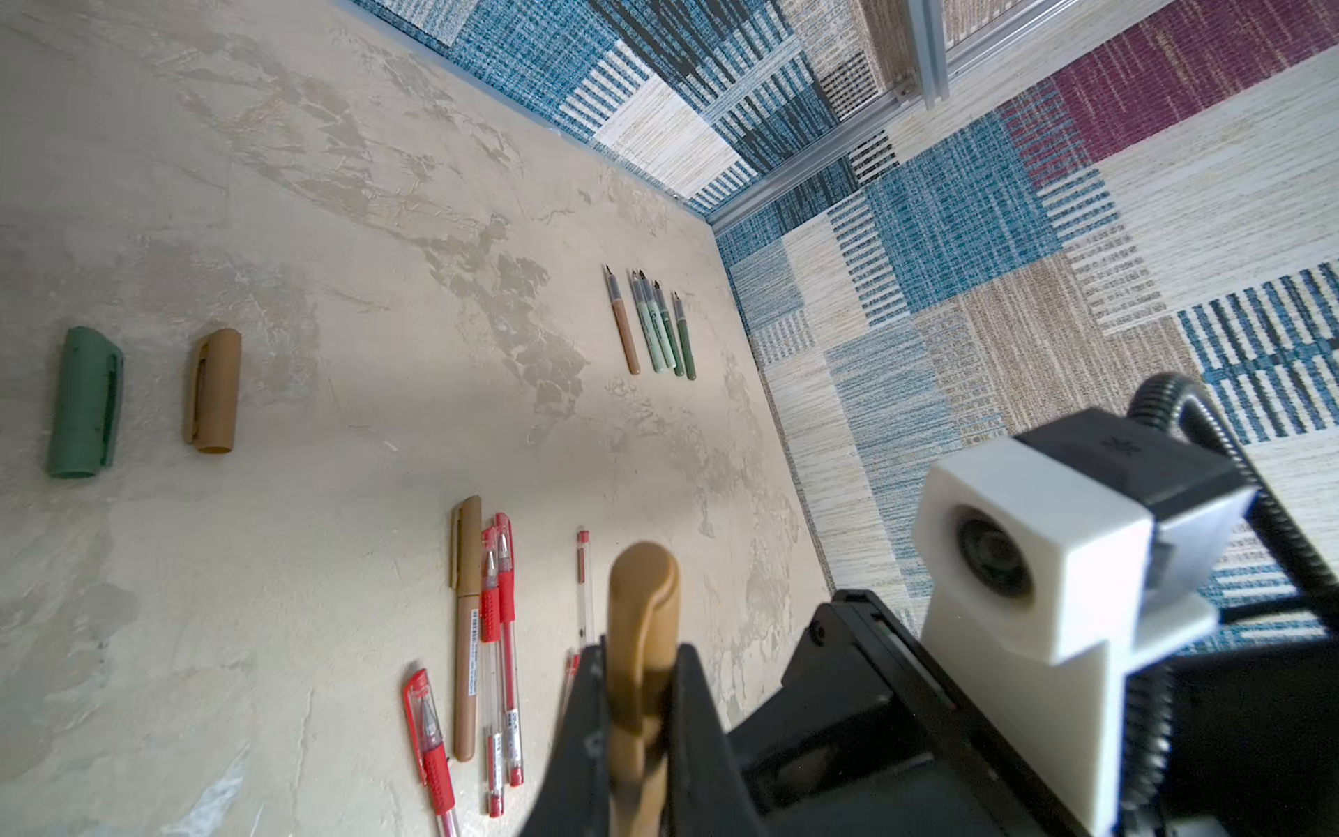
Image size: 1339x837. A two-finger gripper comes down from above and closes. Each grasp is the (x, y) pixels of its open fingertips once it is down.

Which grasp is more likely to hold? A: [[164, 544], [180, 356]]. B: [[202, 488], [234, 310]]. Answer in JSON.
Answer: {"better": "B", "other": "slips"}

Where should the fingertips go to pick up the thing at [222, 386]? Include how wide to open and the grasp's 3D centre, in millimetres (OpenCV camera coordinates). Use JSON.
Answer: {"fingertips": [[210, 311], [213, 481]], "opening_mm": 82, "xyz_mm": [-209, -5, 227]}

